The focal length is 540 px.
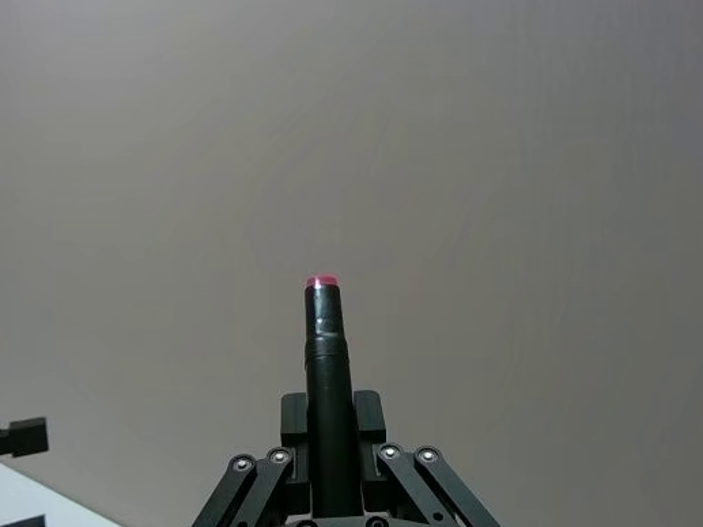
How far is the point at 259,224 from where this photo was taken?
420 mm

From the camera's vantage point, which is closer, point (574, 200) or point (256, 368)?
point (574, 200)

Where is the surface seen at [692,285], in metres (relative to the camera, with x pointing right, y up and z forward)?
(0.176, -0.011, 0.287)

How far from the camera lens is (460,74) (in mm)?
336

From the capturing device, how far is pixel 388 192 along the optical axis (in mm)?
366

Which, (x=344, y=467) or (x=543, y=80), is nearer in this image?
(x=344, y=467)

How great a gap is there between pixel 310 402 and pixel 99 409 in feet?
1.51

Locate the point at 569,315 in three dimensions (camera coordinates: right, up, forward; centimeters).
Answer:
(12.5, -3.0, 31.7)

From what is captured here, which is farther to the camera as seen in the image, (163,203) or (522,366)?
(163,203)

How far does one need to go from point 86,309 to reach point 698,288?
0.51 metres

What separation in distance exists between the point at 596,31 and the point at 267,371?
1.052ft

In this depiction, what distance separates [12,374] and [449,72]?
58.4 centimetres

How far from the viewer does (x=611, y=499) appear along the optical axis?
31.2cm

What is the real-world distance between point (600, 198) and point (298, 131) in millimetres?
210

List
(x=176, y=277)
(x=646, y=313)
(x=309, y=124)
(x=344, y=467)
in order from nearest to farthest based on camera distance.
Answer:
(x=344, y=467) → (x=646, y=313) → (x=309, y=124) → (x=176, y=277)

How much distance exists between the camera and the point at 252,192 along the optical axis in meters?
0.42

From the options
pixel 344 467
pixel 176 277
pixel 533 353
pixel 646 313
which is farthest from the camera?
pixel 176 277

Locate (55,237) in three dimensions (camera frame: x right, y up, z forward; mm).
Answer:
(-315, 28, 547)

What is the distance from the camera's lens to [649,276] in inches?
11.66

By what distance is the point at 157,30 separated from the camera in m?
0.46

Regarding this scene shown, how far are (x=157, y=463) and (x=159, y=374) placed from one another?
3.40 inches

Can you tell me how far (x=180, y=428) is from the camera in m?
0.48

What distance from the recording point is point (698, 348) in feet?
0.94
